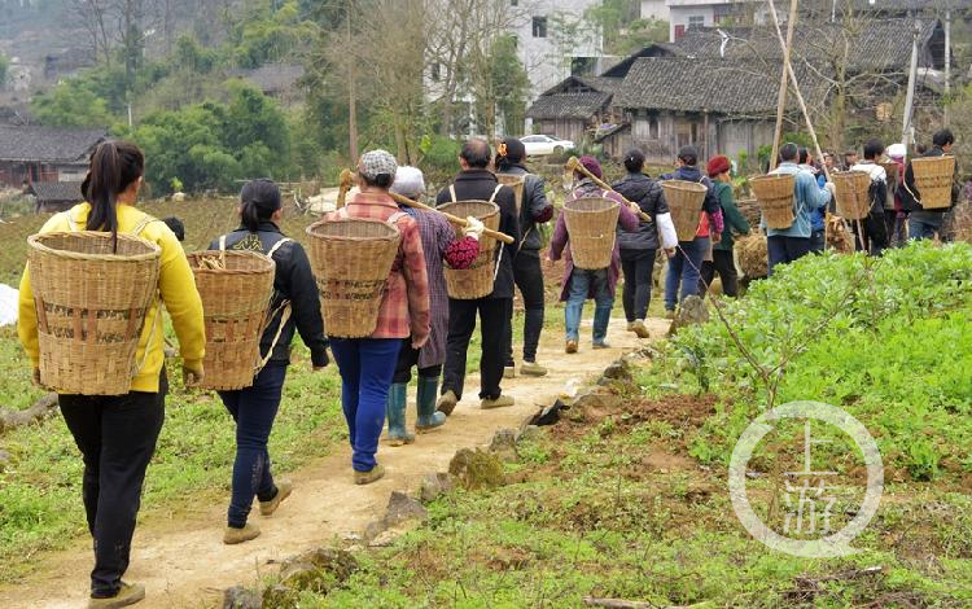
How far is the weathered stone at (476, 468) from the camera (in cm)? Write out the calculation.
Edge pixels: (448, 468), (504, 468)
Physical span ~ 30.0 cm
Apparent span = 504 - 448 = 56 px
Focal length ~ 1290 px
Distance from the camera = focal length * physical span / apparent span = 1290 * 30.0 / 56 = 691.1 cm
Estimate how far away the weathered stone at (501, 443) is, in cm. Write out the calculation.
Edge pixels: (506, 428), (506, 462)
Physical span ~ 19.6 cm
Apparent span = 462 - 428 = 34 px
Distance from the camera = focal length * physical span / apparent span = 1290 * 19.6 / 34 = 743.6 cm
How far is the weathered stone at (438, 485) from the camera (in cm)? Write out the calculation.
Edge pixels: (418, 497), (452, 476)
Physical span ~ 20.8 cm
Apparent span = sqrt((452 - 418)**2 + (497 - 476)**2) = 40 px
Distance from the camera = focal length * physical span / apparent span = 1290 * 20.8 / 40 = 670.8 cm
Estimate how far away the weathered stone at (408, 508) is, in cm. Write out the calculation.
Edge pixels: (384, 512), (427, 512)
Physical span ~ 21.1 cm
Apparent span = 427 - 384 = 43 px
Distance from the camera = focal length * physical span / apparent span = 1290 * 21.1 / 43 = 633.0 cm
